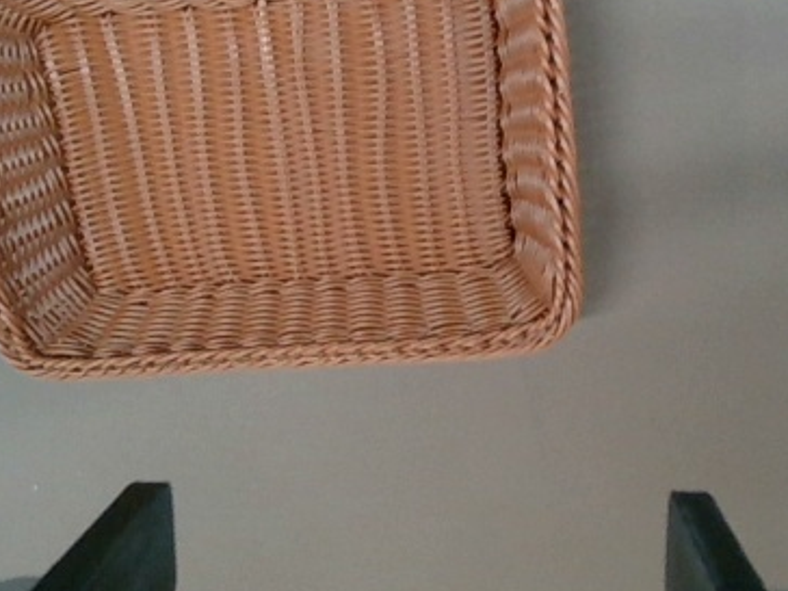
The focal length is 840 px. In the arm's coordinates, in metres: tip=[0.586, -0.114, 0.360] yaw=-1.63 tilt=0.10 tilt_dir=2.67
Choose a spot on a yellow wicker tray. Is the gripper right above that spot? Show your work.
Yellow wicker tray: pixel (258, 139)
Going straight down, the gripper lands at: (482, 214)
Error right in the picture ≈ -0.135 m
Error up in the picture ≈ 0.048 m
Picture right, in the arm's axes = (cos(yaw), sin(yaw)) = (cos(-1.63), sin(-1.63)) = (-0.059, -0.998)
Picture up, in the arm's axes = (-sin(yaw), cos(yaw)) = (0.998, -0.059)
Move = error right · picture right + error up · picture up = -0.135 · (-0.059, -0.998) + 0.048 · (0.998, -0.059) = (0.056, 0.132) m
New position = tip + move = (0.586, -0.114) + (0.056, 0.132) = (0.642, 0.018) m
Distance to move = √(0.056² + 0.132²) = 0.143 m
Lined up (within 0.02 m)? 0.143 ≥ 0.02, so no
